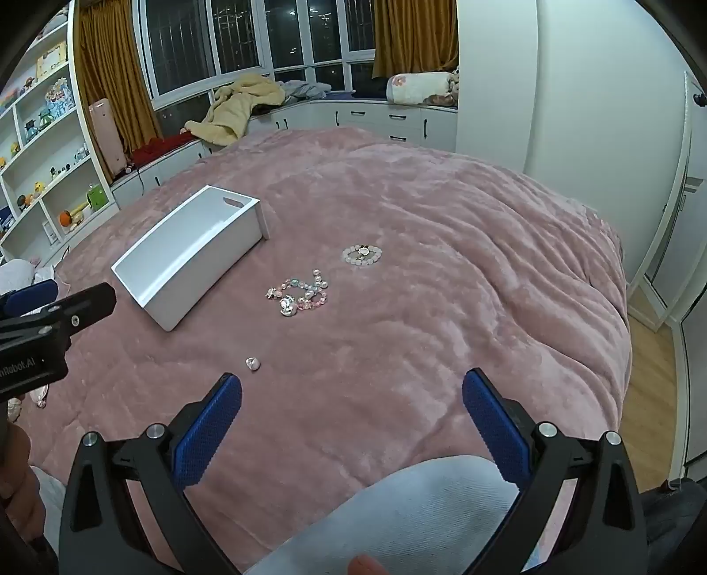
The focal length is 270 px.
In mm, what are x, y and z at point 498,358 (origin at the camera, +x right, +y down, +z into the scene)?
(182, 81, 302)

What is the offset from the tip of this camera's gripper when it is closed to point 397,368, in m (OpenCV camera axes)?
(0.053, 0.056, 0.198)

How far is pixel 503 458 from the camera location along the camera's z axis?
69 millimetres

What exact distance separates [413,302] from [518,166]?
46.28 inches

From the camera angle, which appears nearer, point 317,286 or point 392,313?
point 392,313

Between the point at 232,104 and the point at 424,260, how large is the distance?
2165 mm

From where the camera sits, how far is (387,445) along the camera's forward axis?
268 millimetres

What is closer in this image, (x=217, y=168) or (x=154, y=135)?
(x=217, y=168)

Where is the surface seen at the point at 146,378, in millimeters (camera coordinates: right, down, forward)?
(-354, 144, 349)

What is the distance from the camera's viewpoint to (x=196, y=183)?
88.5 centimetres

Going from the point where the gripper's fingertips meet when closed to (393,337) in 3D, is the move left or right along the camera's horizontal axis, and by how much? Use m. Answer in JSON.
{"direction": "right", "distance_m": 0.052}

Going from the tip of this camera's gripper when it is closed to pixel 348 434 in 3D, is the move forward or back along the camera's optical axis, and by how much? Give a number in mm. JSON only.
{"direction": "forward", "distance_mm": 152}

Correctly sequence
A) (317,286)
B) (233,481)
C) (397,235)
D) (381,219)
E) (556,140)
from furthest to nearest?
(556,140) > (381,219) > (397,235) > (317,286) > (233,481)

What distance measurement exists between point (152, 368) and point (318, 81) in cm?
321.7

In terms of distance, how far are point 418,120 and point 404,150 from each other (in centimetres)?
98.6

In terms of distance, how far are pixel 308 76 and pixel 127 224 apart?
8.919ft

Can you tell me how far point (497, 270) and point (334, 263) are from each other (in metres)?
0.288

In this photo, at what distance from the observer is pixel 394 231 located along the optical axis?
1.732 feet

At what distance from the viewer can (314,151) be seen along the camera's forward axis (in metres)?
0.812

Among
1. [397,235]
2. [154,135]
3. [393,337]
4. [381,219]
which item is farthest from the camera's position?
[154,135]

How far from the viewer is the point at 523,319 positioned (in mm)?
349

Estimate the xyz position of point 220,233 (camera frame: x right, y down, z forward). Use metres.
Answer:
(-0.232, -0.106, 0.427)

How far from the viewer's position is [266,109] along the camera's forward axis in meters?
1.698

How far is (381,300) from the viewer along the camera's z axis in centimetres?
40.9

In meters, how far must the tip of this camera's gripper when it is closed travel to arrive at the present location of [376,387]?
0.202

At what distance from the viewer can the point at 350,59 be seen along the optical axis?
6.395 ft

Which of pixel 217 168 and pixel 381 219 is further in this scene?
pixel 217 168
